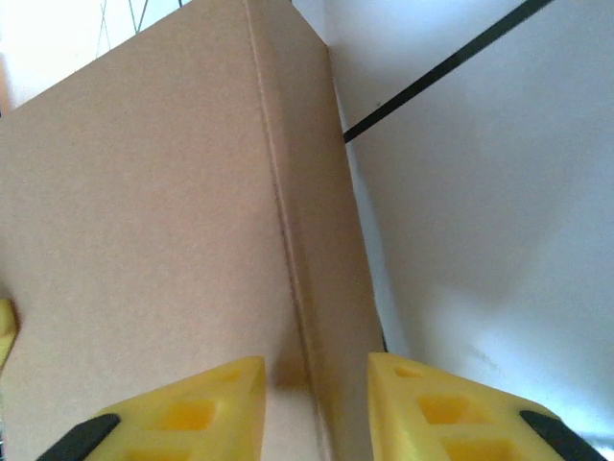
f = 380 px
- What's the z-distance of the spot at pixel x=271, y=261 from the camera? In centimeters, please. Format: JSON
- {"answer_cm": 9.4}
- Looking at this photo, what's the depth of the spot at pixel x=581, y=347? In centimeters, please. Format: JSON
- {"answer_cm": 8.6}
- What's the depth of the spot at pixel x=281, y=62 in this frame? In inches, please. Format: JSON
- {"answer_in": 4.2}
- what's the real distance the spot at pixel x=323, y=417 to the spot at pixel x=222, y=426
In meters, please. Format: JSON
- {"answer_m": 0.035}
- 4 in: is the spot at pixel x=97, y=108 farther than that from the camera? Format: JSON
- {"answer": true}
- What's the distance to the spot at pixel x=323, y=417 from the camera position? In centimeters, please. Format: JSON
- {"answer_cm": 8.8}
